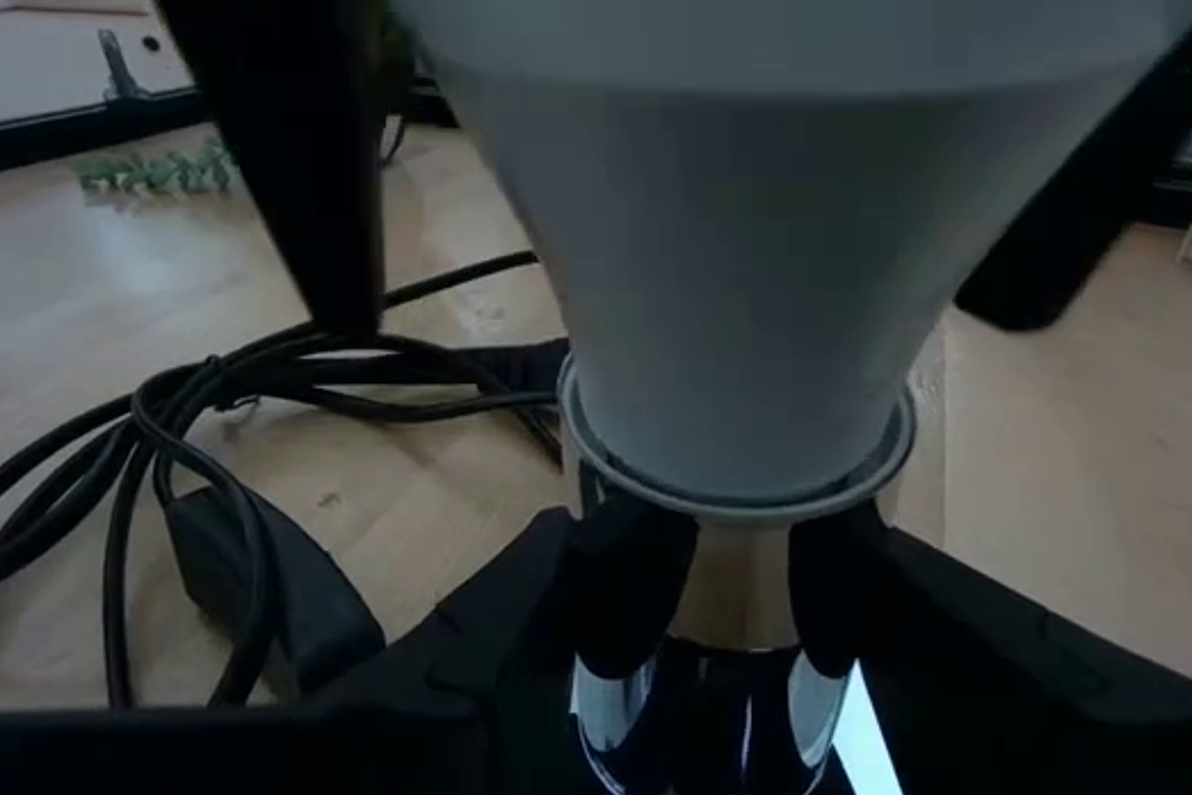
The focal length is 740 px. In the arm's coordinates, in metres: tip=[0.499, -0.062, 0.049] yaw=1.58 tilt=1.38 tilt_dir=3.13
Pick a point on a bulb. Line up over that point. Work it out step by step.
Bulb: pixel (756, 229)
Going straight down, the gripper lands at: (677, 751)
Gap right in the image ≈ -0.007 m, ignoring height (the point only appears right of the landing spot because of the viewpoint)
Gap up in the image ≈ -0.035 m, ignoring height (the point only appears above the landing spot because of the viewpoint)
Image right, in the arm's axes = (cos(yaw), sin(yaw)) = (cos(1.58), sin(1.58)) = (-0.009, 1.000)
Image up, in the arm's axes = (-sin(yaw), cos(yaw)) = (-1.000, -0.009)
Move = gap right × image right + gap up × image up = -0.007 × (-0.009, 1.000) + (-0.035) × (-1.000, -0.009) = (0.035, -0.007) m
New position = tip + move = (0.499, -0.062) + (0.035, -0.007) = (0.534, -0.069) m
Distance to move = √(0.035² + (-0.007)²) = 0.036 m
Already lined up (within 0.02 m)? 0.036 ≥ 0.02, so no
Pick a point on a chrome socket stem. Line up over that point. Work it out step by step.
Chrome socket stem: pixel (697, 663)
Going straight down, the gripper lands at: (677, 751)
Gap right in the image ≈ -0.003 m
Gap up in the image ≈ -0.023 m, ignoring height (the point only appears above the landing spot because of the viewpoint)
Image right, in the arm's axes = (cos(yaw), sin(yaw)) = (cos(1.58), sin(1.58)) = (-0.009, 1.000)
Image up, in the arm's axes = (-sin(yaw), cos(yaw)) = (-1.000, -0.009)
Move = gap right × image right + gap up × image up = -0.003 × (-0.009, 1.000) + (-0.023) × (-1.000, -0.009) = (0.023, -0.003) m
New position = tip + move = (0.499, -0.062) + (0.023, -0.003) = (0.522, -0.065) m
Distance to move = √(0.023² + (-0.003)²) = 0.023 m
Already lined up (within 0.02 m)? 0.023 ≥ 0.02, so no
